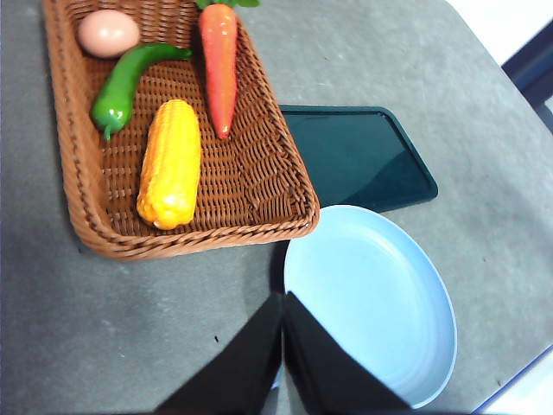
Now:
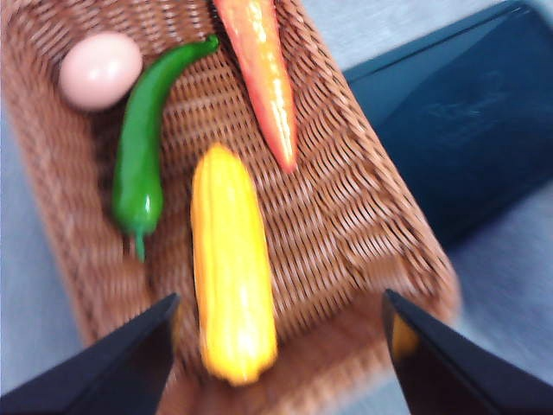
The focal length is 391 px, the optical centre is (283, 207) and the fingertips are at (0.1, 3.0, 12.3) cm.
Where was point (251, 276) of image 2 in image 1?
[188, 162]
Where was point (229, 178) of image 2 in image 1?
[186, 112]
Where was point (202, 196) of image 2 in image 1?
[164, 117]
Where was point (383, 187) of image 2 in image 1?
[284, 150]
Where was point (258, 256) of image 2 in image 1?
[196, 155]
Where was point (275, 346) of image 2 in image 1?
[192, 213]
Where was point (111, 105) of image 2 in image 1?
[108, 57]
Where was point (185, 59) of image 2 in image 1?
[167, 52]
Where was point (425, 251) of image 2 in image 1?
[304, 187]
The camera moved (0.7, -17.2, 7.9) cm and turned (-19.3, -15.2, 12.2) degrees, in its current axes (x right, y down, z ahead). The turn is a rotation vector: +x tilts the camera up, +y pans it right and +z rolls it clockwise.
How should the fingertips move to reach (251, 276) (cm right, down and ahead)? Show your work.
Same point in image 1: (188, 162)
Lens distortion: small
Without the rotation = (188, 162) rotated by (19.3, 15.2, -12.2) degrees = (267, 34)
Shift in y = 34 - 276 = -242 px
Pixels from centre = 34 - 207 = -173 px
Depth = (focal length * move down - pixels from centre * move ahead) / shift = (391 * (-17.2) - (-173) * 7.9) / (-242) = (-6725.2 - (-1366.7)) / (-242) = -5358.5 / (-242) = 22.1 cm
Right of the camera = (x - centre x) * depth / focal length = (251 - 283) * 22.1 / 391 = -1.8 cm
Down from the camera = (y - centre y) * depth / focal length = (276 - 207) * 22.1 / 391 = 3.9 cm
Offset = (right, down, depth) - fingertips = (-1.8, 3.9, 22.1) - (0.1, 3.0, 12.3) = (-1.9, 0.9, 9.8) cm
Between the fingers? no
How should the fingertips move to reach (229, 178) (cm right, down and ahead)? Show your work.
Same point in image 1: (186, 112)
Lens distortion: small
Without the rotation = (186, 112) rotated by (19.3, 15.2, -12.2) degrees = (251, -23)
Shift in y = -23 - 178 = -201 px
Pixels from centre = -23 - 207 = -230 px
Depth = (focal length * move down - pixels from centre * move ahead) / shift = (391 * (-17.2) - (-230) * 7.9) / (-201) = (-6725.2 - (-1817)) / (-201) = -4908.2 / (-201) = 24.4 cm
Right of the camera = (x - centre x) * depth / focal length = (229 - 283) * 24.4 / 391 = -3.4 cm
Down from the camera = (y - centre y) * depth / focal length = (178 - 207) * 24.4 / 391 = -1.8 cm
Offset = (right, down, depth) - fingertips = (-3.4, -1.8, 24.4) - (0.1, 3.0, 12.3) = (-3.5, -4.8, 12.1) cm
Between the fingers? no
